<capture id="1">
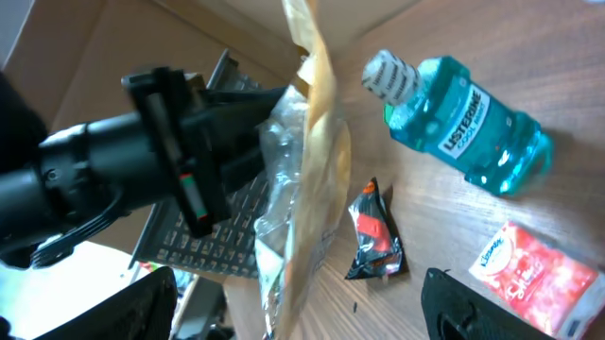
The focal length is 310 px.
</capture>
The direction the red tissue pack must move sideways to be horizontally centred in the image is left.
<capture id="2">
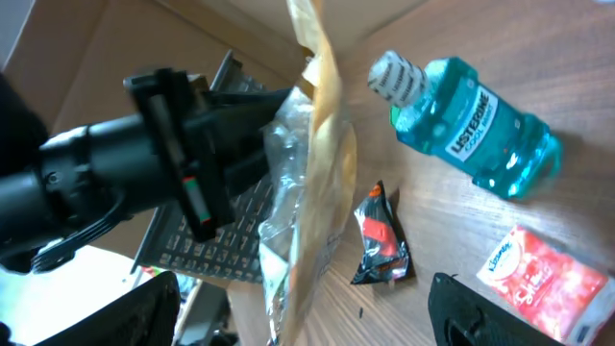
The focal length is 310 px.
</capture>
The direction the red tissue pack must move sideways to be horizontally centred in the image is left.
